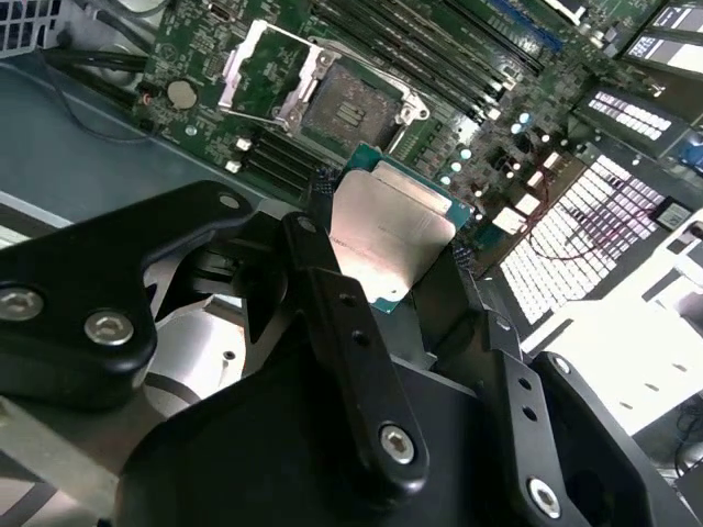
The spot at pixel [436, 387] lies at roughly 8.7 cm from the camera.
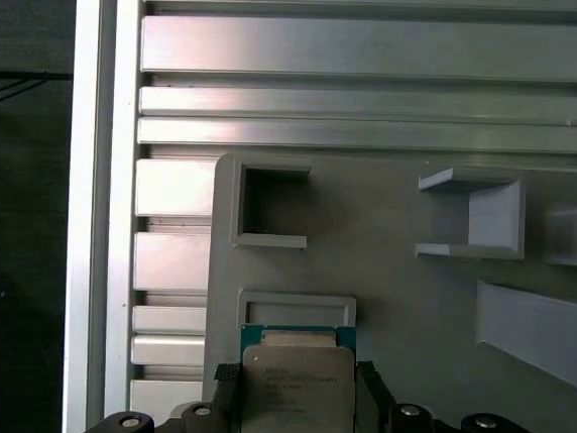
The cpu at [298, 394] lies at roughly 14.9 cm from the camera.
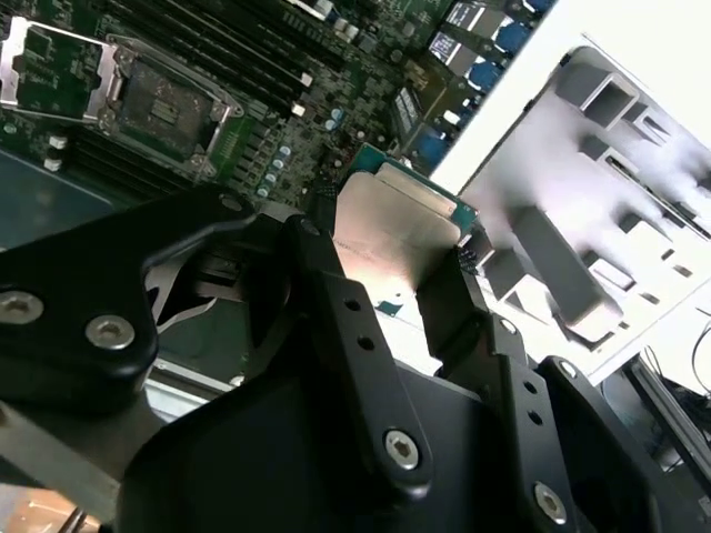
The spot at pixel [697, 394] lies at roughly 163.8 cm from the camera.
